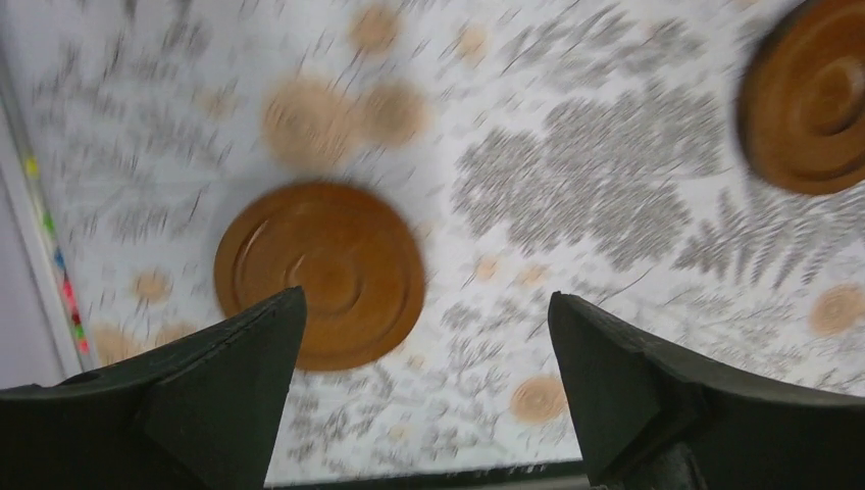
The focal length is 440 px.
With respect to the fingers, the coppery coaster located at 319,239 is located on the left.
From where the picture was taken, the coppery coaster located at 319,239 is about 0.23 metres away.
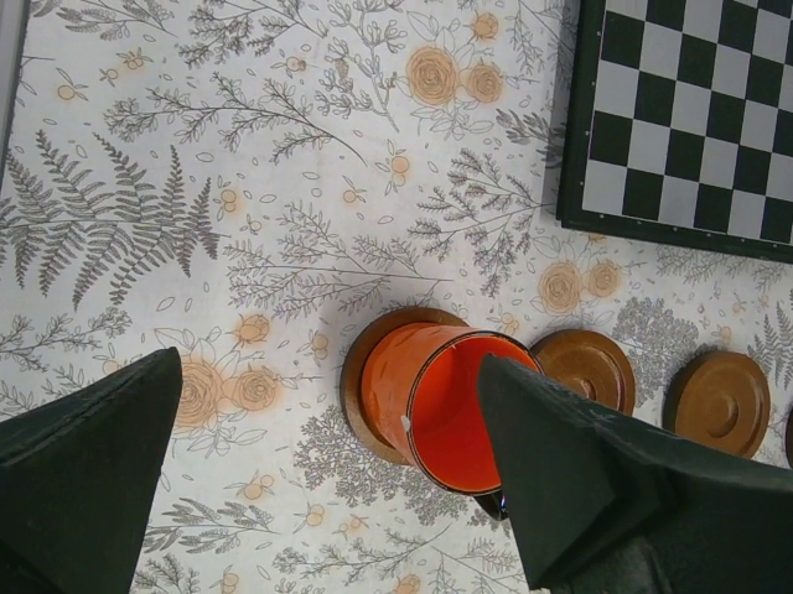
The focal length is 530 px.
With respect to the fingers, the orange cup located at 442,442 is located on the right.
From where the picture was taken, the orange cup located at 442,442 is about 0.35 metres away.
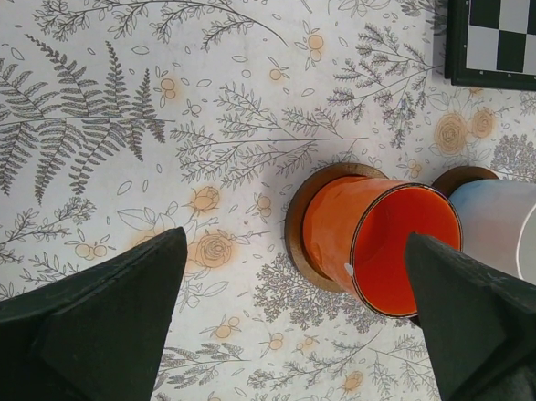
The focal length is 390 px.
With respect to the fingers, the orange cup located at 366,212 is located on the right.
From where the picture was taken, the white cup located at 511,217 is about 0.29 metres away.
